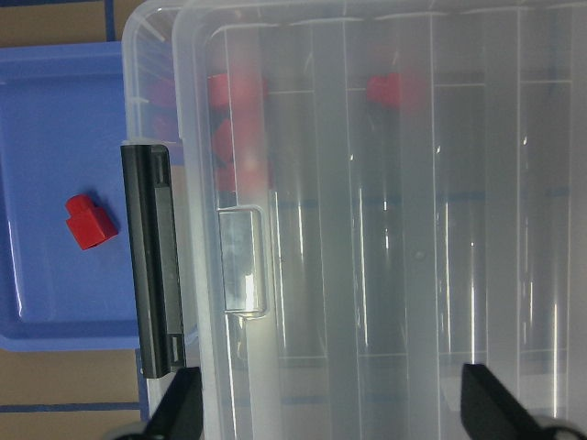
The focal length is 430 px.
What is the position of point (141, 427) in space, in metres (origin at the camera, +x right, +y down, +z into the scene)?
(-0.186, 0.248, 0.512)

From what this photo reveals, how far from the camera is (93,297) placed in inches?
19.84

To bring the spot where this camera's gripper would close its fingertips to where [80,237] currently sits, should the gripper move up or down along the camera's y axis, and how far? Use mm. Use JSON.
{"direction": "up", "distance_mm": 40}

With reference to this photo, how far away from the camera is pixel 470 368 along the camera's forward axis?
13.7 cm

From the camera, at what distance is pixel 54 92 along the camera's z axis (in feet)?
1.562

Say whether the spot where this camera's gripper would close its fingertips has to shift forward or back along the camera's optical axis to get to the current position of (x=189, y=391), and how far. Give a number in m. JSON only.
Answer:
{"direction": "back", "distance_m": 0.030}

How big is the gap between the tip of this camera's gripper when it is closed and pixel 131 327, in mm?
397

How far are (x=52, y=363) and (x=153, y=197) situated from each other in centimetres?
33.4

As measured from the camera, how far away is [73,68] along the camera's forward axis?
46.4 cm

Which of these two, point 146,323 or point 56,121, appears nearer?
point 146,323

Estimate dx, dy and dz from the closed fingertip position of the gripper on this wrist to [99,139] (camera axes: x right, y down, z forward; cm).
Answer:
(-23.5, -15.0, 32.2)

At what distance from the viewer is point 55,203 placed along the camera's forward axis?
19.39 inches

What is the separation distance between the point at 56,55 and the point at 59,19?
5.0 centimetres

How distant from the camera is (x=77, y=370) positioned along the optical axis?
0.514m

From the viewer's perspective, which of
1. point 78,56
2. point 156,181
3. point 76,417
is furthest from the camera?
point 76,417

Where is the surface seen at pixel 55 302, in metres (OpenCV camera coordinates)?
(-0.286, 0.097, 0.506)

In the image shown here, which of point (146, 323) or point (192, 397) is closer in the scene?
point (192, 397)

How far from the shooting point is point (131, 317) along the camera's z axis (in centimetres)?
50.5

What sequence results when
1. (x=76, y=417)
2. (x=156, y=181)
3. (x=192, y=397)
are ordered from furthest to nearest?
(x=76, y=417)
(x=156, y=181)
(x=192, y=397)

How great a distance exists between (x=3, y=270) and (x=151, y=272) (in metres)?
0.289

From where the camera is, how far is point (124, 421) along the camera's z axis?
0.521 m

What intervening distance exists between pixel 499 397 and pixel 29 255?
53.1cm

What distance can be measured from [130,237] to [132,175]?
47mm

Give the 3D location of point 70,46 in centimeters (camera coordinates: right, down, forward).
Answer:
(-23.9, -18.6, 44.8)

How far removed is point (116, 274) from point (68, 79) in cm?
22.7

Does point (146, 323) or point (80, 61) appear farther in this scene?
point (80, 61)

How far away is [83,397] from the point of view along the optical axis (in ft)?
1.702
